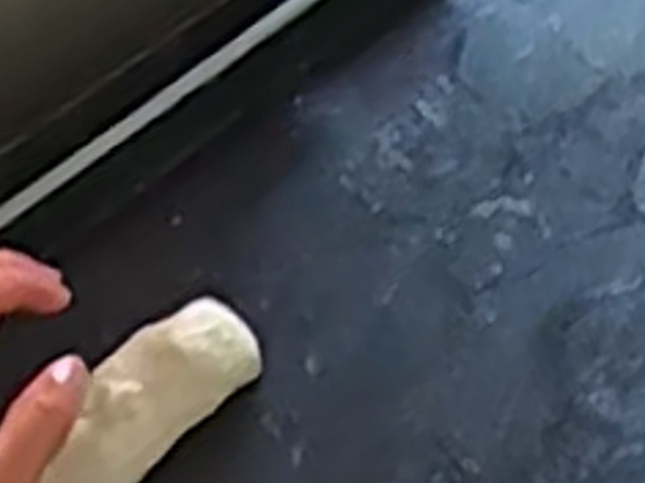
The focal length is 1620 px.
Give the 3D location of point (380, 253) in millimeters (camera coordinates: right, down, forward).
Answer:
(22, 5, 628)

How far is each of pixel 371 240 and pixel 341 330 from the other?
4.4 centimetres

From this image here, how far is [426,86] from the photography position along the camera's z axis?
667 mm

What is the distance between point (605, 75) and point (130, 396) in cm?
23.6

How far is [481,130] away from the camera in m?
0.653

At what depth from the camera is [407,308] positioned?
24.06 inches

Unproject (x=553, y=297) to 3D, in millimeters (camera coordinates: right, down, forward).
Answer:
(86, 21, 603)

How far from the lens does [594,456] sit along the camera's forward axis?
0.564 meters

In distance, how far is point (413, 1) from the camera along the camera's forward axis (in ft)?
2.234

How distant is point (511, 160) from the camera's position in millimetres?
641

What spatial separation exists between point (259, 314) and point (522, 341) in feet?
0.332

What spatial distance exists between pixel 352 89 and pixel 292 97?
25mm

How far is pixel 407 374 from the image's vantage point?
23.38 inches

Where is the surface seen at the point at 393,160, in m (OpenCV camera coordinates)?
(0.029, -0.032, 0.651)

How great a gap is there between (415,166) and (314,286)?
67mm

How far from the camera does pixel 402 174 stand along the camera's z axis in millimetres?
647

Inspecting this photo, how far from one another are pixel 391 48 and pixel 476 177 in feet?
0.237

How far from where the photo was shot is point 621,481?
1.830 ft
